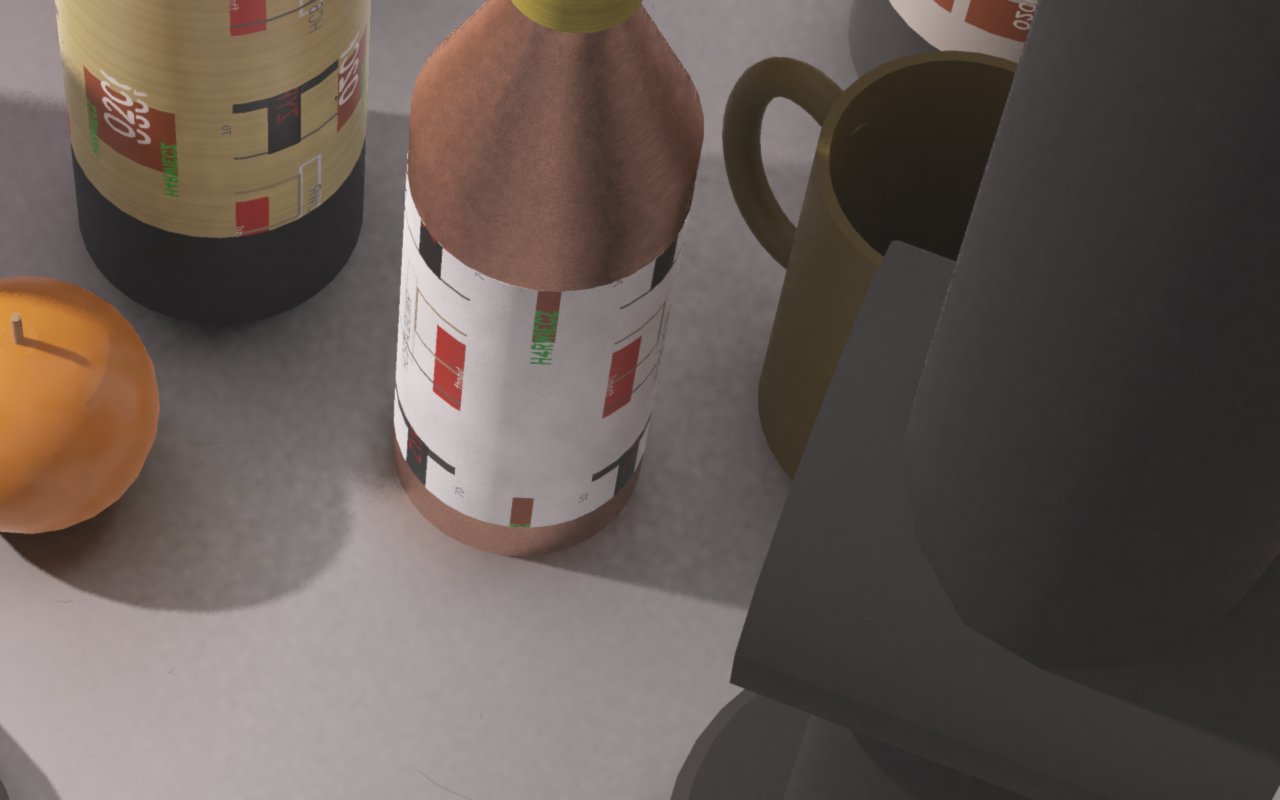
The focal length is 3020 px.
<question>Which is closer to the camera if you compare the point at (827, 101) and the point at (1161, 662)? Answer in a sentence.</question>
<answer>That's the point at (1161, 662).</answer>
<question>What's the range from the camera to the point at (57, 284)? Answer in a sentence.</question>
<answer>It's roughly 73.2 centimeters from the lens.</answer>
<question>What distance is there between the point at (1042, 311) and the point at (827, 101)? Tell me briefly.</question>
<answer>Around 31.0 centimeters, point to point.</answer>
